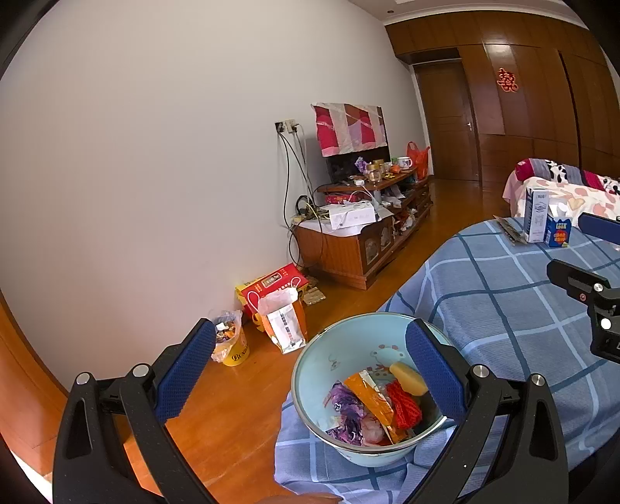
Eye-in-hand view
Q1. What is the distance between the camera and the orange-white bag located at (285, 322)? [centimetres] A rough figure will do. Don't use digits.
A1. one hundred four centimetres

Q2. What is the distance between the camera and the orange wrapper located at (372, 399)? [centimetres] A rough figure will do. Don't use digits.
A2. thirty-one centimetres

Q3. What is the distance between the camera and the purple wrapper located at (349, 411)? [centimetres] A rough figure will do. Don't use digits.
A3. thirty centimetres

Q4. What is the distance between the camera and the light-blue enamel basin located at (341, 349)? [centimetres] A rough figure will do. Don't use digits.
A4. thirty-seven centimetres

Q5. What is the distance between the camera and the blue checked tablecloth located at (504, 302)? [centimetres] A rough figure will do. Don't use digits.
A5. twenty-eight centimetres

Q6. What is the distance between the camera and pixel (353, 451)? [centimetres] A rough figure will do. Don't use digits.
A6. eighteen centimetres

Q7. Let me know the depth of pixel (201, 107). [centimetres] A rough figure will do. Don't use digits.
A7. one hundred centimetres

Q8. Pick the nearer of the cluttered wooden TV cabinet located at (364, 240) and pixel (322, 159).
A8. the cluttered wooden TV cabinet located at (364, 240)

